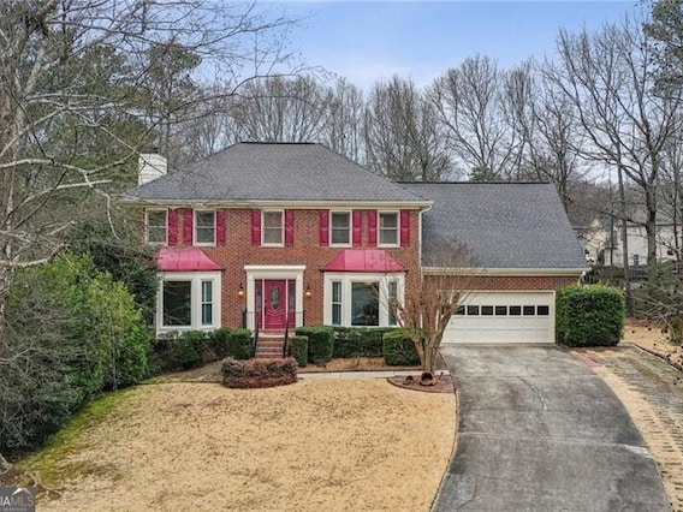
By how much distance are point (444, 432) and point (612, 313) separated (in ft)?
32.5

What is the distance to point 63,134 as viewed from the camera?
361 inches

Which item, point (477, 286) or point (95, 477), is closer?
point (95, 477)

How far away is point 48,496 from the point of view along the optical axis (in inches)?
315

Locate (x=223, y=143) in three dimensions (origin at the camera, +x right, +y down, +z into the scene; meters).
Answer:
(-6.51, -6.19, 30.51)

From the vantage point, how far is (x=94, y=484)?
27.6 ft

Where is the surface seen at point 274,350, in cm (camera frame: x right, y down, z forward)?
(-199, 282, 1658)

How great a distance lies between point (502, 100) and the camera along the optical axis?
3593 centimetres

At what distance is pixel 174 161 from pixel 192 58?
532 centimetres

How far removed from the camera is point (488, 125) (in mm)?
36062

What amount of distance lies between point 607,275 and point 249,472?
85.6 ft

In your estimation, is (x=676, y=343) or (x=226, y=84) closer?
(x=676, y=343)

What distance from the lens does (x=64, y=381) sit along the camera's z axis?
34.9ft

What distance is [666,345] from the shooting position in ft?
58.5

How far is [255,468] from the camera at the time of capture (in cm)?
890

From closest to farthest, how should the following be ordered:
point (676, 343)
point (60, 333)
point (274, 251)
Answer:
point (676, 343), point (60, 333), point (274, 251)

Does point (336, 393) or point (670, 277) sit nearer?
point (670, 277)

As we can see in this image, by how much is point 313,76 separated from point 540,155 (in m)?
29.8

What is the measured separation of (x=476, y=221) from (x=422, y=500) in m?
14.2

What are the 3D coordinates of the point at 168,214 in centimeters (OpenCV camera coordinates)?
(-555, -133, 1785)

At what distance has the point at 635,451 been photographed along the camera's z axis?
31.3ft

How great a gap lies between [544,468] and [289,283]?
10704 mm

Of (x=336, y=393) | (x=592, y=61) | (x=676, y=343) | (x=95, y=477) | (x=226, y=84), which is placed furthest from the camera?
(x=592, y=61)
